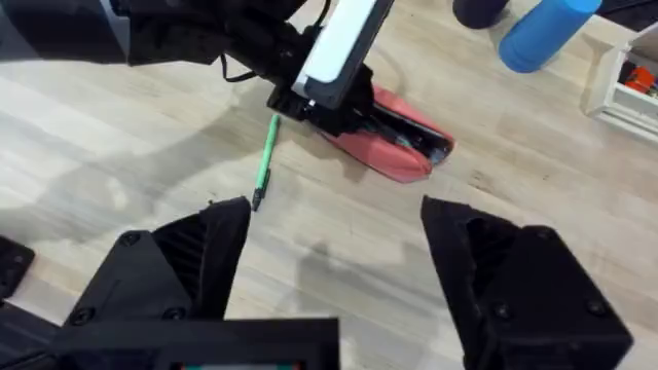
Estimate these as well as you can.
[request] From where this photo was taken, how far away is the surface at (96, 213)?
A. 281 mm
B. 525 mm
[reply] B
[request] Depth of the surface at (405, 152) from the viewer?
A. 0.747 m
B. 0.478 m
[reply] B
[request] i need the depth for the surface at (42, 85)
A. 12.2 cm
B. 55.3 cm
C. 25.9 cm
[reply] B
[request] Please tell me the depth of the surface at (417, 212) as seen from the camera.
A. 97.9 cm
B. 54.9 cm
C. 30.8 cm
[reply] B
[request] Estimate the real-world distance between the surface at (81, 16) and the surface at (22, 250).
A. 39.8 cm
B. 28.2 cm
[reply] A
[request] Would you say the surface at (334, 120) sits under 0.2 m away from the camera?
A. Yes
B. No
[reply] B
